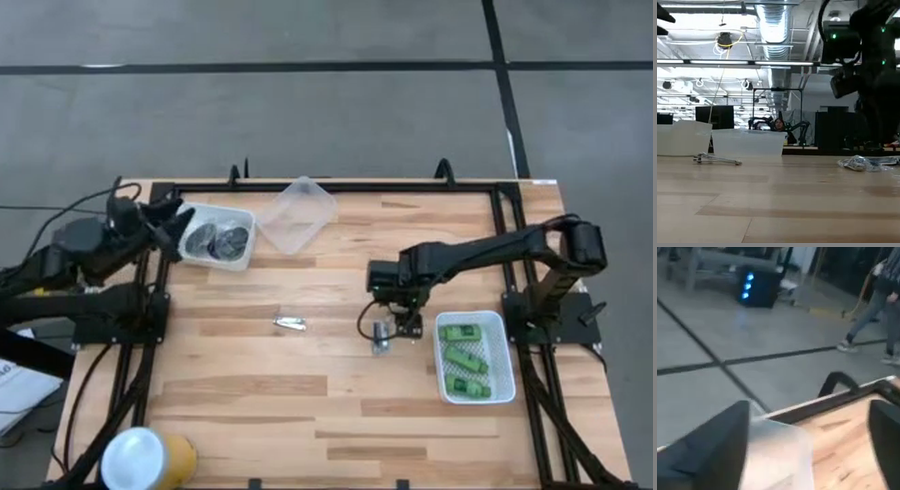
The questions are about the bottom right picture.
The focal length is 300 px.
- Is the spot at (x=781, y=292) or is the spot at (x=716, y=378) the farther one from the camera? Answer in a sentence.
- Of the spot at (x=781, y=292) and the spot at (x=716, y=378), the one farther from the camera is the spot at (x=781, y=292).
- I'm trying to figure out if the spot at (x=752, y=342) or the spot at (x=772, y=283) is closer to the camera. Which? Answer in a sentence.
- From the camera's viewpoint, the closer of the spot at (x=752, y=342) and the spot at (x=772, y=283) is the spot at (x=752, y=342).
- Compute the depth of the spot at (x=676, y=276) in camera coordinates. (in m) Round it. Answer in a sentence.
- By my estimate, the spot at (x=676, y=276) is 4.2 m from the camera.
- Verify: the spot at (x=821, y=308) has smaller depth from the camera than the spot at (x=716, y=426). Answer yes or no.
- No
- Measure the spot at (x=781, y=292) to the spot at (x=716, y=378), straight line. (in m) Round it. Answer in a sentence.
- Measured in 3D, the distance from the spot at (x=781, y=292) to the spot at (x=716, y=378) is 2.9 m.
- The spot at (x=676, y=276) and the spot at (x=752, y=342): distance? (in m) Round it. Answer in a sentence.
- The segment joining the spot at (x=676, y=276) and the spot at (x=752, y=342) has a length of 1.9 m.
